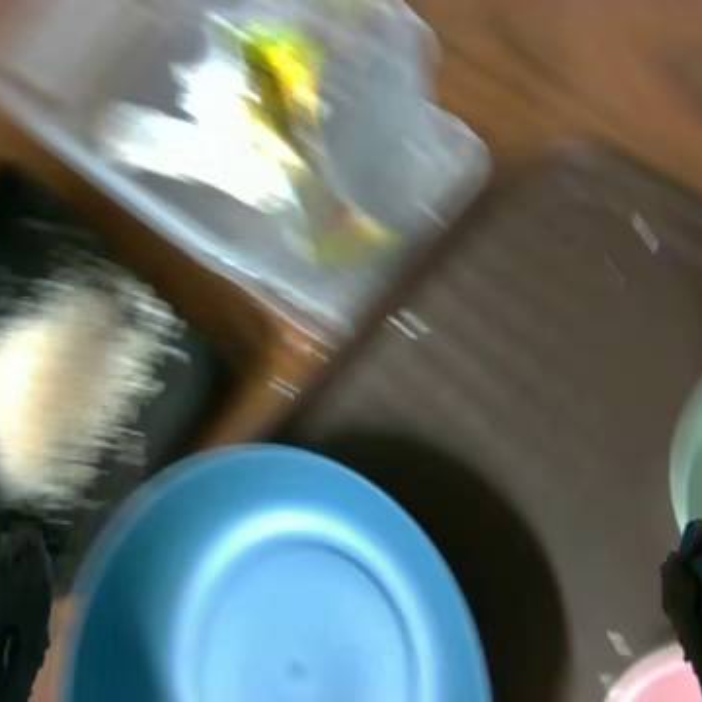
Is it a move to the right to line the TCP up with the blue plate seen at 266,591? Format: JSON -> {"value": false}
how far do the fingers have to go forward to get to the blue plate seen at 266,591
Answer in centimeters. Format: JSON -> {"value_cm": 17.0}
